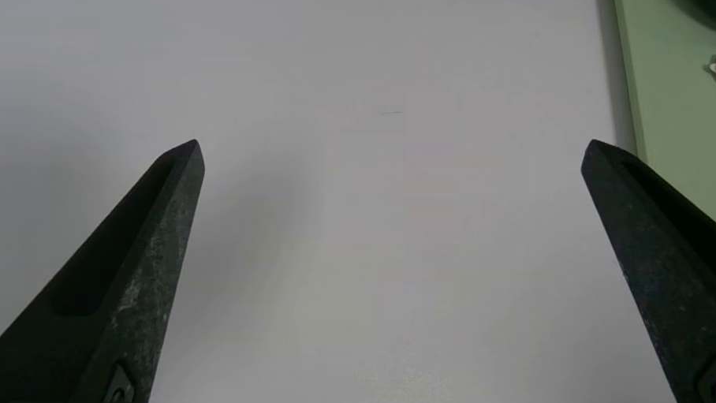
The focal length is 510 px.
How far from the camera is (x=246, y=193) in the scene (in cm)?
27.6

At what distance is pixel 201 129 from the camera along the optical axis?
0.928 ft

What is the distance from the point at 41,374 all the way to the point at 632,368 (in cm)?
28.7

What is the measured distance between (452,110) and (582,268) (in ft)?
0.38

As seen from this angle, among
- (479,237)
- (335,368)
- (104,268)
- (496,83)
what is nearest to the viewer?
(104,268)

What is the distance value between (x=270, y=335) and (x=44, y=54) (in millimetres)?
207

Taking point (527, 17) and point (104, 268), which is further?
point (527, 17)

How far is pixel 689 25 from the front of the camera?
1.102 feet

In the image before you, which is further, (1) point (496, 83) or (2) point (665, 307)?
(1) point (496, 83)

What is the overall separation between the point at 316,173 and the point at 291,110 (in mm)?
41

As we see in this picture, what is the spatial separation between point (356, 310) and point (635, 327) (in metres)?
0.15

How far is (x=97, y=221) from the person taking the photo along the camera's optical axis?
264mm

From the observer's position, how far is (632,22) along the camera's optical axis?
331 millimetres

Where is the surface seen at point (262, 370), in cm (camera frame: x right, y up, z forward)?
(-4.7, -8.3, 25.5)

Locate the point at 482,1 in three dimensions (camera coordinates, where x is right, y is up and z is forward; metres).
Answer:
(0.081, 0.131, 0.325)

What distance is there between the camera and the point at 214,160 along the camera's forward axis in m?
0.28

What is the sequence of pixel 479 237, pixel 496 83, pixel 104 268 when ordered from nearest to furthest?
pixel 104 268 → pixel 479 237 → pixel 496 83

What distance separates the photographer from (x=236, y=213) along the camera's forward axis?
27.3 cm

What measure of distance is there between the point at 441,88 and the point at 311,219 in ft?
0.37

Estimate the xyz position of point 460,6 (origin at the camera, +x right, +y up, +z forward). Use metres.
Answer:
(0.066, 0.126, 0.323)

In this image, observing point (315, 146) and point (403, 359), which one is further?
point (315, 146)

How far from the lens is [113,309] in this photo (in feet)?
0.25

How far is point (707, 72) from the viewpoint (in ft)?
1.07
